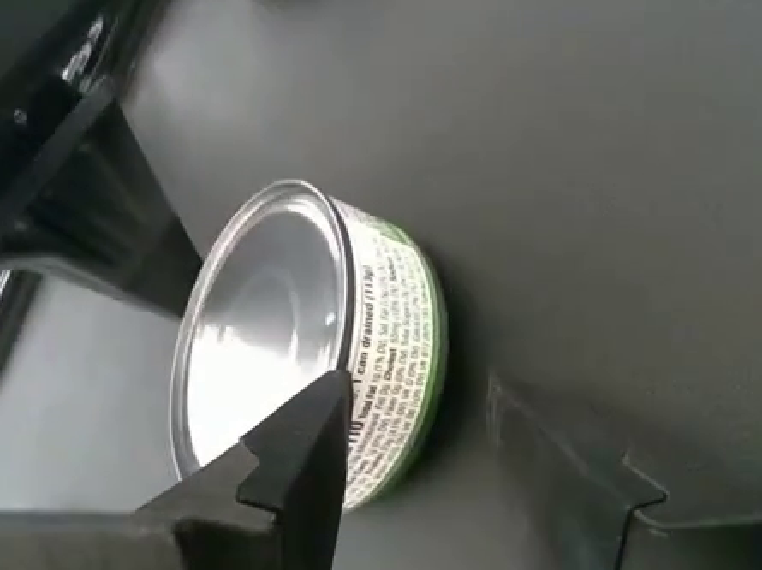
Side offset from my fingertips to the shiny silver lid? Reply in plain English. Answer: About 3.9 centimeters to the left.
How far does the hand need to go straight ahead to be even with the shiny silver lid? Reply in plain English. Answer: 3.1 centimeters forward.
